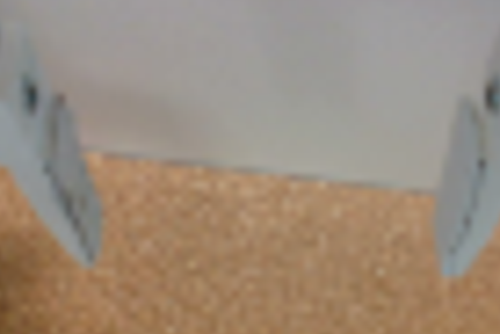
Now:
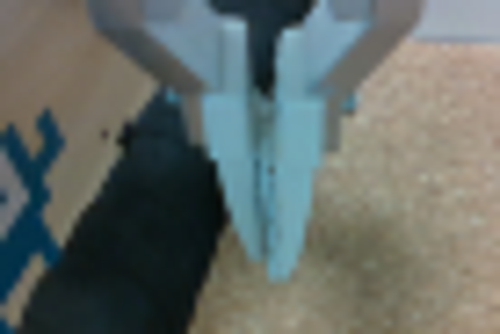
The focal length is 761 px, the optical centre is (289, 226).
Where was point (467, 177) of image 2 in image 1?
[37, 293]
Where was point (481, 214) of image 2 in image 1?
[41, 332]
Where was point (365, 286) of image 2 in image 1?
out of view
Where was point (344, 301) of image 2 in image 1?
out of view
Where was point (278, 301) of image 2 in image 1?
out of view
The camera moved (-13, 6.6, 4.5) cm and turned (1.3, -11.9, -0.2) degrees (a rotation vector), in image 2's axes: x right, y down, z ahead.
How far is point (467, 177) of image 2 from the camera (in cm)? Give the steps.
In image 1: (37, 293)
Lens distortion: small
With the camera's turn undone = (37, 293) rotated by (-1.3, 11.9, 0.2) degrees = (203, 307)
Shift in x = 203 - 467 = -264 px
Pixels from centre = 203 - 289 = -86 px
Depth = (focal length * move right - pixels from centre * move ahead) / shift = (761 * (-13) - (-86) * 4.5) / (-264) = (-9893 - (-387)) / (-264) = -9506 / (-264) = 36.0 cm
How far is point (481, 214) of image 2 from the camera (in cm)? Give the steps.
In image 1: (41, 332)
Lens distortion: small
With the camera's turn undone = (41, 332) rotated by (-1.3, 11.9, 0.2) degrees = (206, 344)
Shift in x = 206 - 481 = -275 px
Pixels from centre = 206 - 289 = -83 px
Depth = (focal length * move right - pixels from centre * move ahead) / shift = (761 * (-13) - (-83) * 4.5) / (-275) = (-9893 - (-373.5)) / (-275) = -9519.5 / (-275) = 34.6 cm
